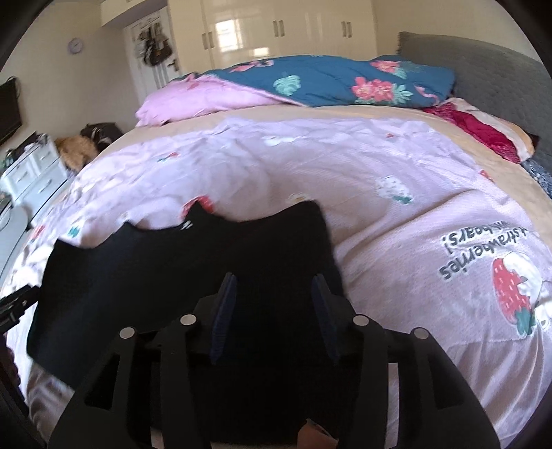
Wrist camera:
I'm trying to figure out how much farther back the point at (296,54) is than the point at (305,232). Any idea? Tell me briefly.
63.8 inches more distance.

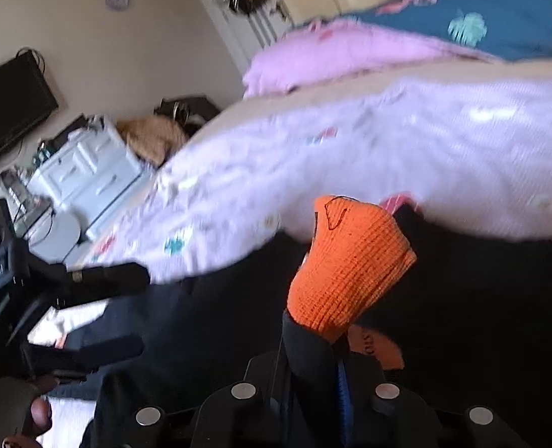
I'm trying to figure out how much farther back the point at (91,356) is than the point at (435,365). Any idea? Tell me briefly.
1.8 inches more distance.

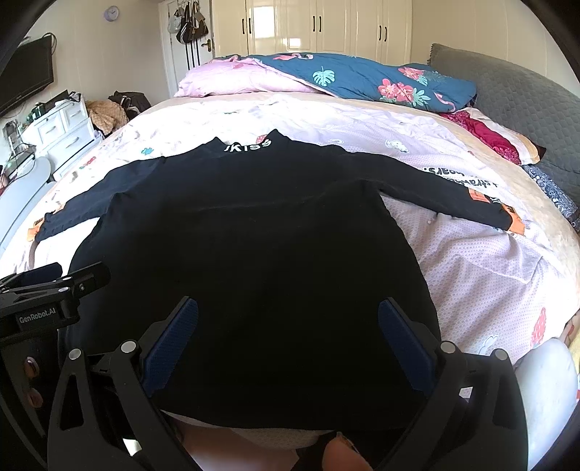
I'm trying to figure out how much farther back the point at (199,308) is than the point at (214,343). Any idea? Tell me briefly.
0.9 inches more distance.

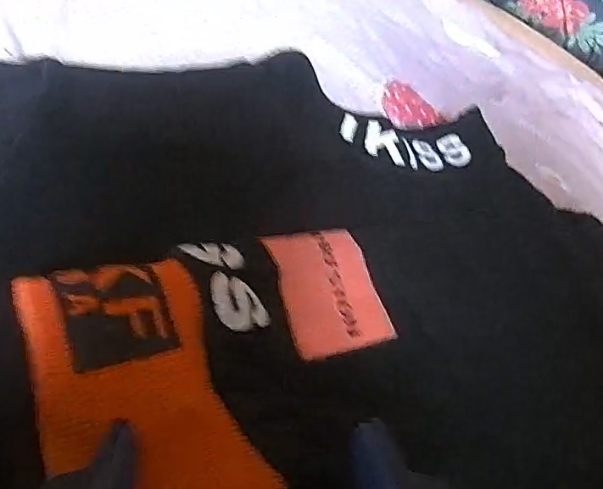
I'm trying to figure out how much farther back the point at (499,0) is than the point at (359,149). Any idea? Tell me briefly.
27.1 inches more distance.

